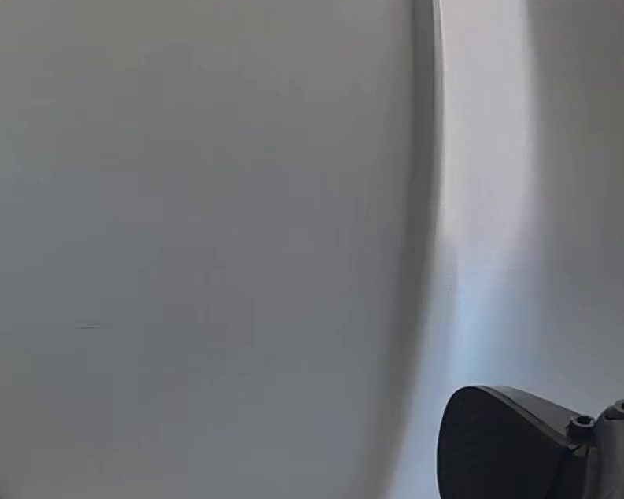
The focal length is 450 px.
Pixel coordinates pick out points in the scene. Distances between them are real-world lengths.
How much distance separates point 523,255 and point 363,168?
2.625 feet

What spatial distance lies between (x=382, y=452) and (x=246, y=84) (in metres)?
1.600

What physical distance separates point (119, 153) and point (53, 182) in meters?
0.246

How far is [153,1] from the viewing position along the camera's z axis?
1452 millimetres

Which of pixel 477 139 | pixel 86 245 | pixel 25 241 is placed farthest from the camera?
pixel 477 139

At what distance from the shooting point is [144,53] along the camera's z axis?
1419 millimetres

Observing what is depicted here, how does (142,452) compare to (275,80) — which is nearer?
(142,452)

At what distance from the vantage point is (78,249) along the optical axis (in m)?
1.250

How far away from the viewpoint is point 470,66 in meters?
2.114

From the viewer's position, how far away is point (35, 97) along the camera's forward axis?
1181mm

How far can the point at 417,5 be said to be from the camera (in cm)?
226.3

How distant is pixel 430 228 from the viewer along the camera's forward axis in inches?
77.94

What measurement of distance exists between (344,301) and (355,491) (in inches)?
32.77

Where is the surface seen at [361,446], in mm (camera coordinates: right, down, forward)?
(244, 832, 1822)

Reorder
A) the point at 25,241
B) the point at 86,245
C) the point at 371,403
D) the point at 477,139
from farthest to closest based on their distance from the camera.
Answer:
the point at 477,139, the point at 371,403, the point at 86,245, the point at 25,241

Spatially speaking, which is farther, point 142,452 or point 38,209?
point 142,452

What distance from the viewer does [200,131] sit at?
152.9 cm

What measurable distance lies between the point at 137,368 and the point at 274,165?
89.8cm

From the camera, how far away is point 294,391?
1.661m

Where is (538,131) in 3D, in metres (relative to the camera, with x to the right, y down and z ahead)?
(1.021, -0.458, 1.803)

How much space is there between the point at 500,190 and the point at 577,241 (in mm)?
447

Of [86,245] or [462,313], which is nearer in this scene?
[86,245]

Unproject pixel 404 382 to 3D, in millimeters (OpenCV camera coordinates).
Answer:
(396, 543, 1807)
